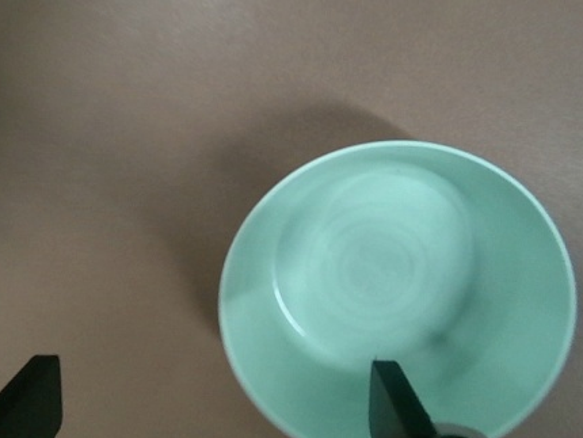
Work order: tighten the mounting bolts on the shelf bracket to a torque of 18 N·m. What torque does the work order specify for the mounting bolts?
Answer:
The work order specifies a torque of 18 N·m.
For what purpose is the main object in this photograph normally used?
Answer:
It is normally used for holding or serving food.
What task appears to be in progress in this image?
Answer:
A gripper appears to be positioned to grasp or release a bowl by its rim.
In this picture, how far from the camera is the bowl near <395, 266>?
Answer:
About 23.1 cm.
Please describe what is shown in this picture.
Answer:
The picture shows an empty, pale green bowl on a plain brown surface, with two dark gripper fingers visible at the lower edge.
